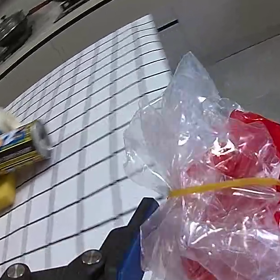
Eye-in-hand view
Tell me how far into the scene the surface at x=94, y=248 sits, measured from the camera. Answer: 22.5 cm
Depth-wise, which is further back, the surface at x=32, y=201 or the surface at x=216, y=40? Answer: The surface at x=216, y=40
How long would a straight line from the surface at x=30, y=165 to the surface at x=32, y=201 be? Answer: 7.8 cm
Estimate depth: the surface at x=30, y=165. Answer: 38.7 cm
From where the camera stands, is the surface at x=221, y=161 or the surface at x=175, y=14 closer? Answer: The surface at x=221, y=161
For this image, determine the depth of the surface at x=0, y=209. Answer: 34.8 cm
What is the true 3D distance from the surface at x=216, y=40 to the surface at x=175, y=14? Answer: 35.4 cm
